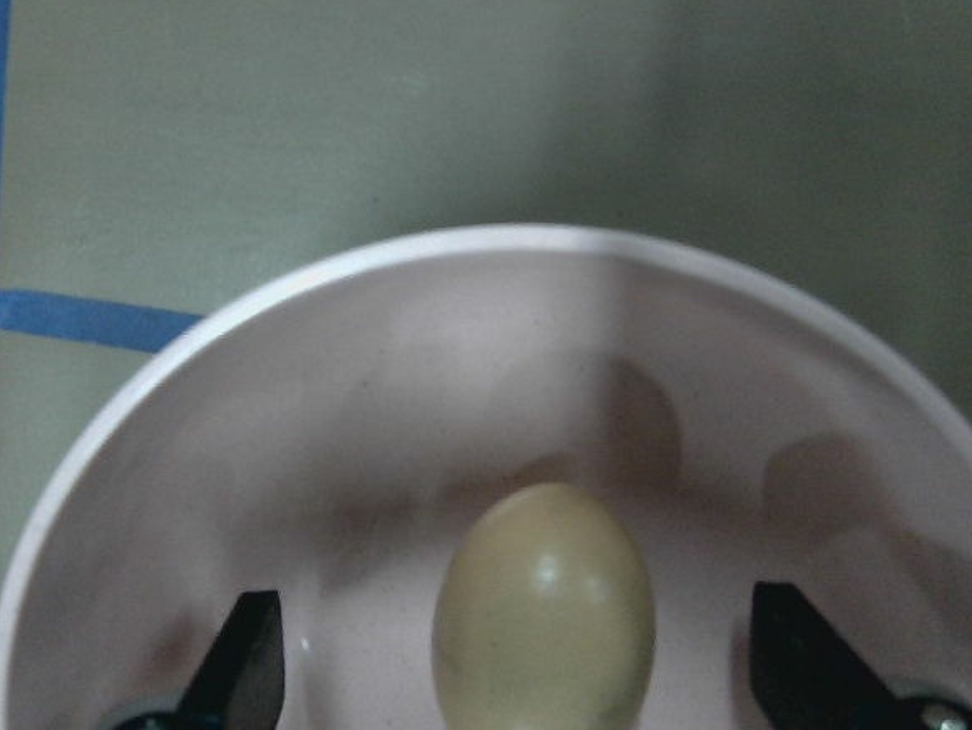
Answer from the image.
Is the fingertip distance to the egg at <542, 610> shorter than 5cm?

Yes.

